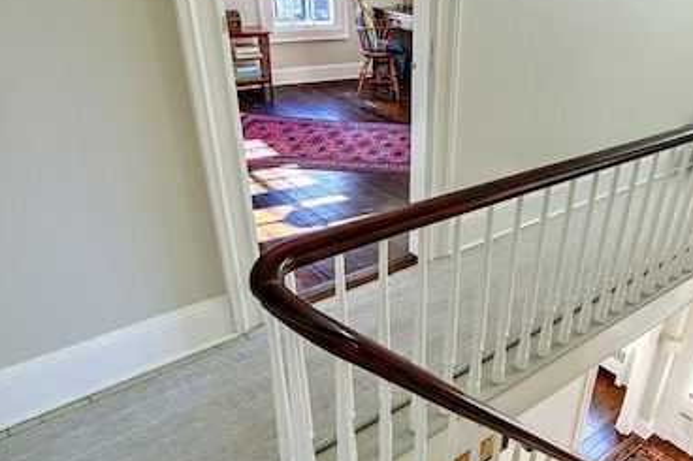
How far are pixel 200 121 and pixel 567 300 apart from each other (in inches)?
57.4

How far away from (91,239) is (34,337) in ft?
1.16

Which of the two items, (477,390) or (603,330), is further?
(603,330)

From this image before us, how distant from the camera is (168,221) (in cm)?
187

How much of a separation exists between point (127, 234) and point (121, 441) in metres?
0.65

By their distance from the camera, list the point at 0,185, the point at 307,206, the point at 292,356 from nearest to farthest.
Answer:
1. the point at 292,356
2. the point at 0,185
3. the point at 307,206

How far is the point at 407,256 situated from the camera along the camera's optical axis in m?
2.64

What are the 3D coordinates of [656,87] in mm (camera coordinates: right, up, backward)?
(2010, 924, -3120)

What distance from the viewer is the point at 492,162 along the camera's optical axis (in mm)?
2543

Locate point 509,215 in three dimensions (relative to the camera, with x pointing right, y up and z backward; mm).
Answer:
(894, 79, -2694)

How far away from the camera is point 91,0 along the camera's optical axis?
1.57 metres

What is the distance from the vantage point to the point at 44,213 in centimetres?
168

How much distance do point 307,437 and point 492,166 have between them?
183 cm

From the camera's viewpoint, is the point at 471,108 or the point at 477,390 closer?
the point at 477,390

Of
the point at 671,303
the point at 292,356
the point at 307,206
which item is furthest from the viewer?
the point at 307,206

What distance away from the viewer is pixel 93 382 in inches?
73.8

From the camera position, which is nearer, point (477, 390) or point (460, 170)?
point (477, 390)

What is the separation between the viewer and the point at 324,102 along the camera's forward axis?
18.7ft

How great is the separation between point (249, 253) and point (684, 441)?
430 cm

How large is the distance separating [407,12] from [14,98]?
5.88 m

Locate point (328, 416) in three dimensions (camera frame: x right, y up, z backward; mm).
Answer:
(-45, -601, -1657)

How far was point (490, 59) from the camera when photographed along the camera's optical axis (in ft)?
7.67

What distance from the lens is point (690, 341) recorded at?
3.90 metres
